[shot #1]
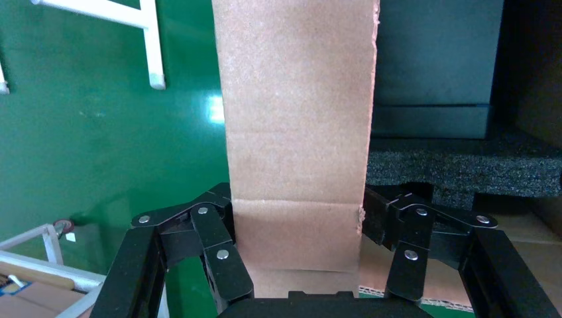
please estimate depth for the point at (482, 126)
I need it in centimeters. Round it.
35 centimetres
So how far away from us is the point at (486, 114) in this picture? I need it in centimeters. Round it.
34 centimetres
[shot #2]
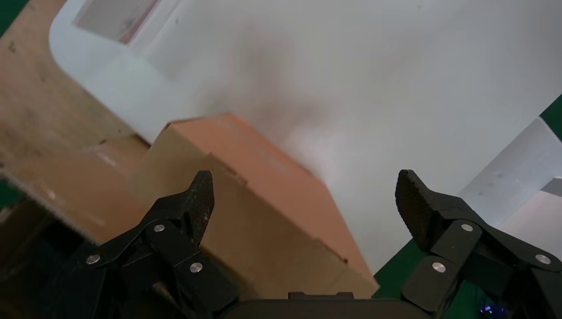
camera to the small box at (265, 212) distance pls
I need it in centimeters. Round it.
19 centimetres
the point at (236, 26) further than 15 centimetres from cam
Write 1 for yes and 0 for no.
1
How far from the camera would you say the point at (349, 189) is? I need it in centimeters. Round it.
45 centimetres
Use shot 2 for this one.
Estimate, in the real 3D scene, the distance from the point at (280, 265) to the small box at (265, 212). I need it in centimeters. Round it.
4 centimetres
